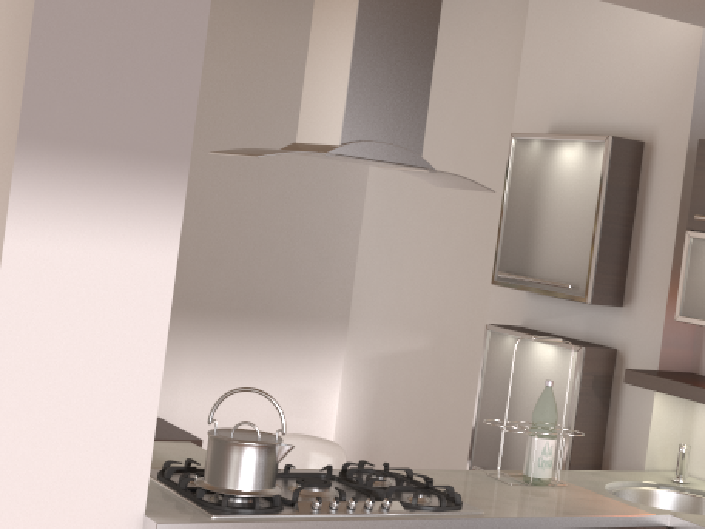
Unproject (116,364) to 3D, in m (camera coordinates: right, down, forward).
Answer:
(-0.54, 0.23, 3.19)

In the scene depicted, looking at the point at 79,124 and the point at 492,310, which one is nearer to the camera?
the point at 79,124

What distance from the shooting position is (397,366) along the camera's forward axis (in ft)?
21.1

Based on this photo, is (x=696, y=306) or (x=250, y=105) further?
(x=250, y=105)

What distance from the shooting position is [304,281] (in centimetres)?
672

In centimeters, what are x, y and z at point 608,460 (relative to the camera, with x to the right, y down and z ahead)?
(91, 70, 484)

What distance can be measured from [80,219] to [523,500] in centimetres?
158

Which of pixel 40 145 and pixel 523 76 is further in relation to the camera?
pixel 523 76

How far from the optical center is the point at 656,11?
431 cm

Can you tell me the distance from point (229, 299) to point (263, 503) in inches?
122

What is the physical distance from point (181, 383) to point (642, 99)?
8.84 ft

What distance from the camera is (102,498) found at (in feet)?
10.5

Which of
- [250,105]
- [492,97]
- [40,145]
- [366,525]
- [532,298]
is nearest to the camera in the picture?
[40,145]

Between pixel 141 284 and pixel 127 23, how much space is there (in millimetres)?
592

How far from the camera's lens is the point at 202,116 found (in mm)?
6380

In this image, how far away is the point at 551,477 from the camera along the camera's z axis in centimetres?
419

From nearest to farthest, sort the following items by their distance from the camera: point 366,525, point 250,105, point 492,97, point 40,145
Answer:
point 40,145 → point 366,525 → point 492,97 → point 250,105

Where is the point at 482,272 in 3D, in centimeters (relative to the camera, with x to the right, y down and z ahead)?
(56, 3, 590)

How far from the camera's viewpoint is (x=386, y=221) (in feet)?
21.8

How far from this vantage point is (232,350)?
657cm

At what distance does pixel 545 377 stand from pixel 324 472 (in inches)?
49.8

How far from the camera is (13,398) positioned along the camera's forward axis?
3.08 m

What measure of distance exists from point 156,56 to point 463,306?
3060 millimetres
